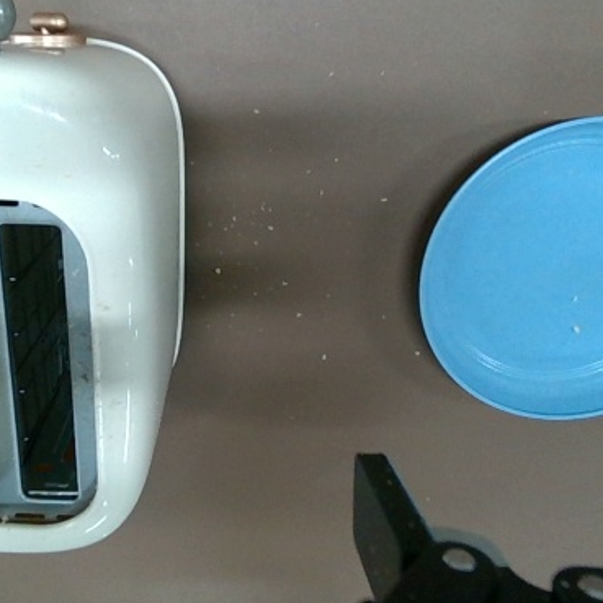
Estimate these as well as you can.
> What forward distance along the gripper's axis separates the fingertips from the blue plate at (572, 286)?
Looks like 24.3 centimeters.
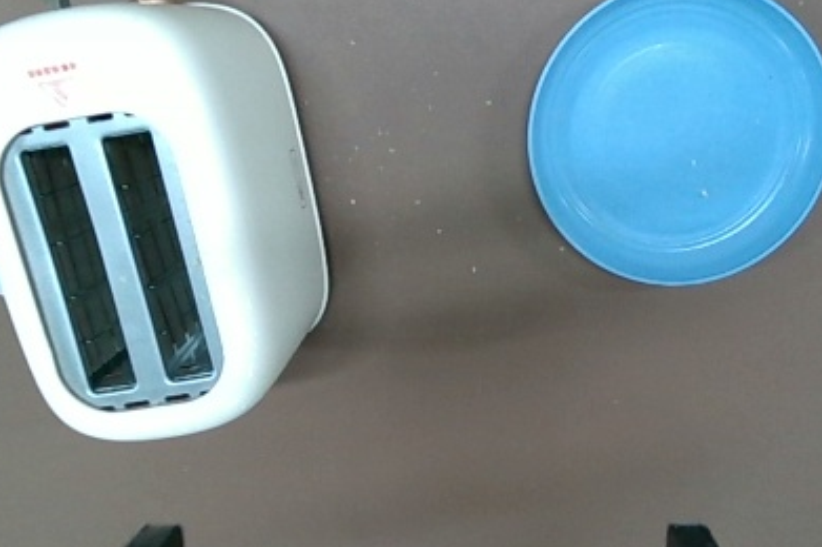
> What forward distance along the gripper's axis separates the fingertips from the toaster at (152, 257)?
Looks like 26.8 centimeters.
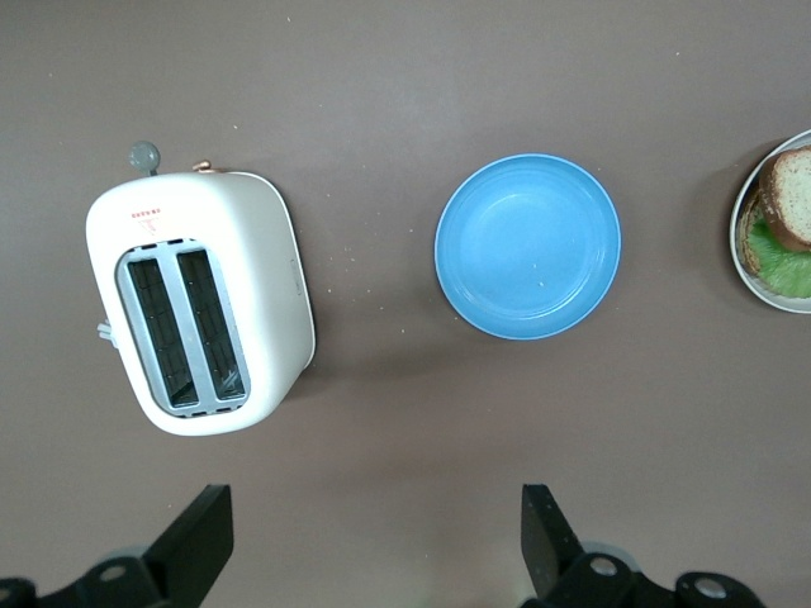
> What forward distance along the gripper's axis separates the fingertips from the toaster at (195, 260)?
Looks like 26.8 centimeters.
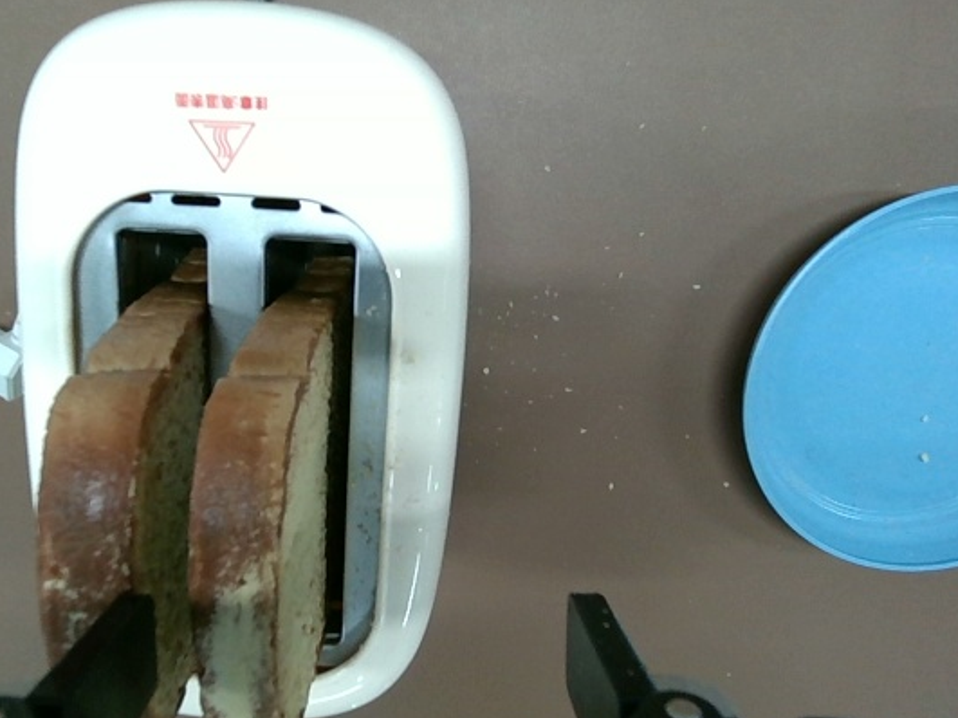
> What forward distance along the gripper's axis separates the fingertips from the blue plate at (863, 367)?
Looks like 19.8 centimeters.
